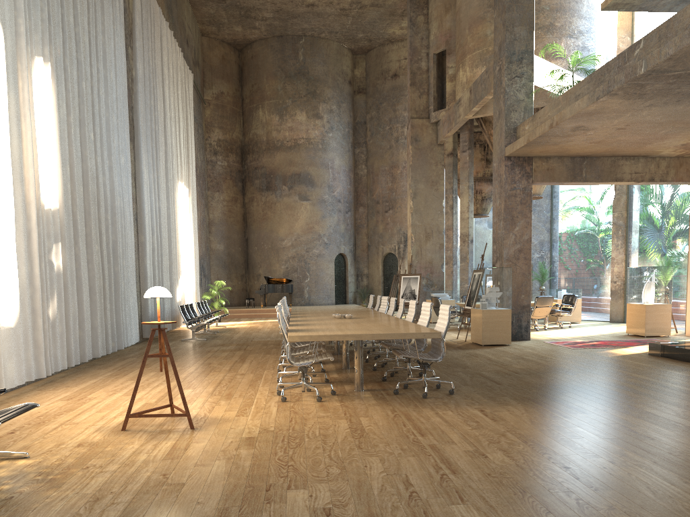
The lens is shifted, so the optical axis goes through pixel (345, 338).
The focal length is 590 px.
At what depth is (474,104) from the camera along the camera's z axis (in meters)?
15.1

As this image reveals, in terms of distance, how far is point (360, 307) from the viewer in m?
12.8

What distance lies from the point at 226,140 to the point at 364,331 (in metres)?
21.5

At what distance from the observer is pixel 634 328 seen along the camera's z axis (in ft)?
43.6

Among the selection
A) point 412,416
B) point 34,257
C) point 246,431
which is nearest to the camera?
point 246,431

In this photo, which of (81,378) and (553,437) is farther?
(81,378)

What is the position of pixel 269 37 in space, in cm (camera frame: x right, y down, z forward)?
(-316, -1258, 2471)

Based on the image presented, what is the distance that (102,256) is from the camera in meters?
10.6

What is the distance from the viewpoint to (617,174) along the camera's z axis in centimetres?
1251

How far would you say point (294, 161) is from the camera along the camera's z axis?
25.0 m

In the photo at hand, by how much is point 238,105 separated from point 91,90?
55.6ft

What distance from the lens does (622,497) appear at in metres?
3.50

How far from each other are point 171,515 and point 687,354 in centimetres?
847

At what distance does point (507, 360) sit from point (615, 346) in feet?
9.95

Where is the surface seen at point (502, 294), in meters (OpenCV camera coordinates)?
(14.26, -3.99, 53.65)

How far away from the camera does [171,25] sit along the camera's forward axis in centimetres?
1816

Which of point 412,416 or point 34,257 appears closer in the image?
point 412,416

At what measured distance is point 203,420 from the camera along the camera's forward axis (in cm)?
566

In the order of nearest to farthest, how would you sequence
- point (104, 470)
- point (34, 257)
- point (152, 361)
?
point (104, 470)
point (34, 257)
point (152, 361)

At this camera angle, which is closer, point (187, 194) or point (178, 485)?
point (178, 485)

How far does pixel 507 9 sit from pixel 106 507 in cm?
1240

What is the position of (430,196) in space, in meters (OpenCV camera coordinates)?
(2.76, -4.61, 19.17)

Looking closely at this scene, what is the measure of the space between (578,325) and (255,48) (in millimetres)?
17978
